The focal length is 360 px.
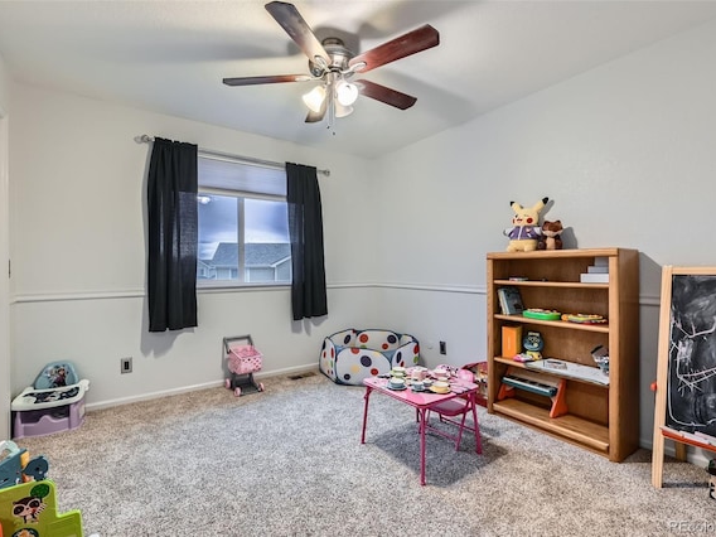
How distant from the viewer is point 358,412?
273 cm

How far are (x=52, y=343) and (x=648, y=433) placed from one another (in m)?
4.03

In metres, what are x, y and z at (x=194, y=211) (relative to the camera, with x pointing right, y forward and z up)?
(-1.41, 3.10, 0.49)

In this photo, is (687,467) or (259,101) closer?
(687,467)

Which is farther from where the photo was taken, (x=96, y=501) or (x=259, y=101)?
(x=259, y=101)

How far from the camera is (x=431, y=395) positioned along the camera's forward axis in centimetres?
197

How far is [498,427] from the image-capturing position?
250 centimetres

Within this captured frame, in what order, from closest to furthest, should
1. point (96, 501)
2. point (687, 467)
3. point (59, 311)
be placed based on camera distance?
point (96, 501) < point (687, 467) < point (59, 311)

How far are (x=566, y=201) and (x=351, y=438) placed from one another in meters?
2.18

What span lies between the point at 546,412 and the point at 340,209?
2.71 m

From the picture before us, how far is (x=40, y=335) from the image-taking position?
8.46 ft

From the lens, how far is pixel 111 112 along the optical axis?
2.82 m

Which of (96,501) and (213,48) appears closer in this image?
(96,501)

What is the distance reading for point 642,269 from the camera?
7.43ft

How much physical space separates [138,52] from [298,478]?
2.60 metres

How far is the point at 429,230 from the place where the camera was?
3.65 m

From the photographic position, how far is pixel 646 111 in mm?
2231

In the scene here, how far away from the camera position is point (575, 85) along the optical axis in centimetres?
253

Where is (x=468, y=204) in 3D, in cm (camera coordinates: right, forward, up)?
(97, 326, 56)

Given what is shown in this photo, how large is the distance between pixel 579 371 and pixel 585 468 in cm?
59

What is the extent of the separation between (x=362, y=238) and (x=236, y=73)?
226 cm

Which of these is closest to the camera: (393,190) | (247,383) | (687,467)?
(687,467)

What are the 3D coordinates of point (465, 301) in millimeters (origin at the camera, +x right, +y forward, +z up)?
(957, 3293, -299)
